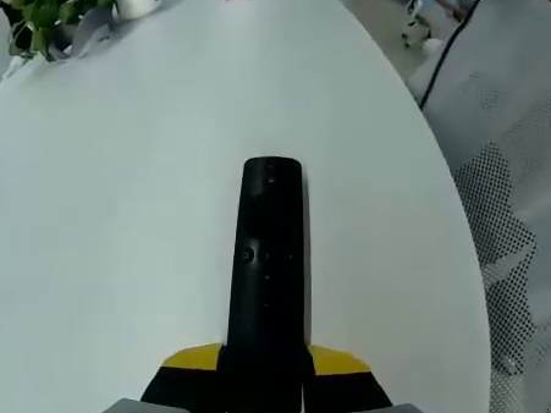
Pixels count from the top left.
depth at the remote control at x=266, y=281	11.5 cm
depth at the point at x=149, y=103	21.9 cm
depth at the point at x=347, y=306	13.2 cm
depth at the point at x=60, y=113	22.9 cm
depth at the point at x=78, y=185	17.1 cm
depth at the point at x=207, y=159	18.1 cm
